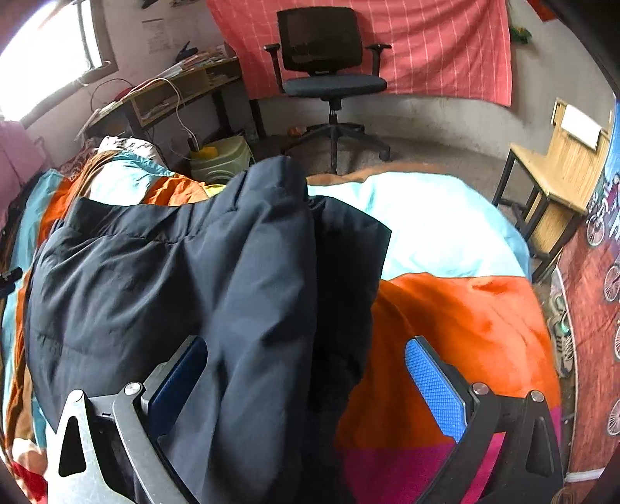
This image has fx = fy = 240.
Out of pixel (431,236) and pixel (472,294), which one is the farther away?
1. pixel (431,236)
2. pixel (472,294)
1.
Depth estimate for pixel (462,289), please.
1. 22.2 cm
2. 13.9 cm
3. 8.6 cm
1.
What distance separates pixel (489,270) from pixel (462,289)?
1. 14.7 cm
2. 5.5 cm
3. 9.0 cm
2.
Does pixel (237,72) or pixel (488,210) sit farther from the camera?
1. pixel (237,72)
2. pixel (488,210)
1.
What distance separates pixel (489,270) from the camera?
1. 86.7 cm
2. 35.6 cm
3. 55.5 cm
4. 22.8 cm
4.
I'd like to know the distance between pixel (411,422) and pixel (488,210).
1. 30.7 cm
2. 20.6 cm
1.
